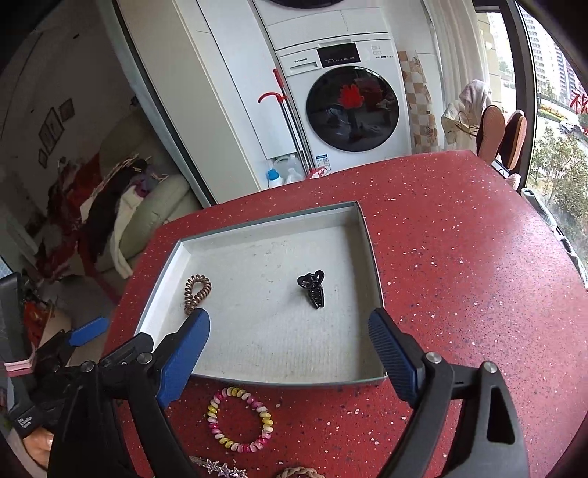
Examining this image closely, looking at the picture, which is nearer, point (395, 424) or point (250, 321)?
point (395, 424)

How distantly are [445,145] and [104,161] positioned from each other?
2.219 m

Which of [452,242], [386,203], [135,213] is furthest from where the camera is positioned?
[135,213]

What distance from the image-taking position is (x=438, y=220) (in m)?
0.250

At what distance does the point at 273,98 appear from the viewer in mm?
998

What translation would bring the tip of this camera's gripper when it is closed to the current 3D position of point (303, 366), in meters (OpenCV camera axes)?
(0.013, 0.069, 0.059)

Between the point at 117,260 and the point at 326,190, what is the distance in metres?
1.045

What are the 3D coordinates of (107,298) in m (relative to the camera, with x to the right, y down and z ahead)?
(-1.120, 0.293, 1.057)

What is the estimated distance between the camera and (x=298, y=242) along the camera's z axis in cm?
30.2

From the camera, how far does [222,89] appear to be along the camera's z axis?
0.798 meters

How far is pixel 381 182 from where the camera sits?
34.3 cm

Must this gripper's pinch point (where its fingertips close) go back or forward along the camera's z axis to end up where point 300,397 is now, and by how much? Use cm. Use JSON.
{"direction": "forward", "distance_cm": 4.1}

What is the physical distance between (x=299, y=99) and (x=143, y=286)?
1.077 m

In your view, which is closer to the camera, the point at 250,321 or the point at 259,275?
the point at 250,321

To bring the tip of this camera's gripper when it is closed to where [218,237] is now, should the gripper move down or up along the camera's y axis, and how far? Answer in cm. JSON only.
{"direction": "up", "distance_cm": 5.8}

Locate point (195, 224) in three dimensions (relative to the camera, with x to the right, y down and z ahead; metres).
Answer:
(-0.196, -0.058, 0.453)

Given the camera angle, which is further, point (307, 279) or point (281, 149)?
point (281, 149)

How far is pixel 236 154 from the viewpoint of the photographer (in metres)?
0.943

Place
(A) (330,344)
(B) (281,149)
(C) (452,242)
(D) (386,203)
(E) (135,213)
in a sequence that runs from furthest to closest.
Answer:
(B) (281,149), (E) (135,213), (D) (386,203), (C) (452,242), (A) (330,344)

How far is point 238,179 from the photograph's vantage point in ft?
3.439

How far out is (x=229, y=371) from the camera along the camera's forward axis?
0.204 meters

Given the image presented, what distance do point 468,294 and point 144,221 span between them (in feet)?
3.441

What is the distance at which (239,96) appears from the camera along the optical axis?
99.2 centimetres

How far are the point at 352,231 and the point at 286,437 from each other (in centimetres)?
24.6

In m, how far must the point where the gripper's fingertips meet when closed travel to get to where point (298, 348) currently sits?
0.092

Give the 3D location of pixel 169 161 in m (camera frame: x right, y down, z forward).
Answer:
(-0.704, -0.536, 1.145)

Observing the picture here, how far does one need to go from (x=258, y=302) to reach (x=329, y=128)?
1105 mm
